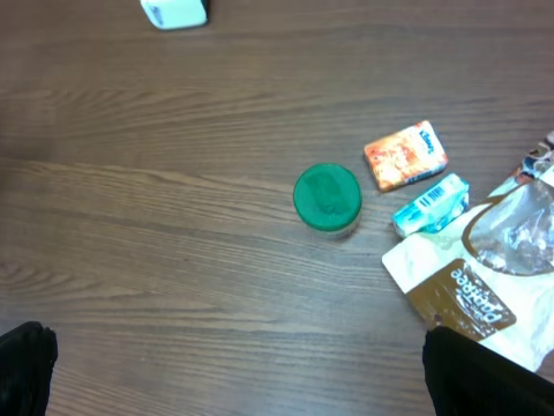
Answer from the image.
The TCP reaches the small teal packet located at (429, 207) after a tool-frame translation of 17.9 cm right, 8.1 cm down and 26.2 cm forward.
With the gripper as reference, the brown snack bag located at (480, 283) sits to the right.
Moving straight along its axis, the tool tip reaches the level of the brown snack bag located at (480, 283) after 20.5 cm.
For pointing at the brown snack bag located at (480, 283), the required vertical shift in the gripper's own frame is down.
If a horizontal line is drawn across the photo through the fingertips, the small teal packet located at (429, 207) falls above it.
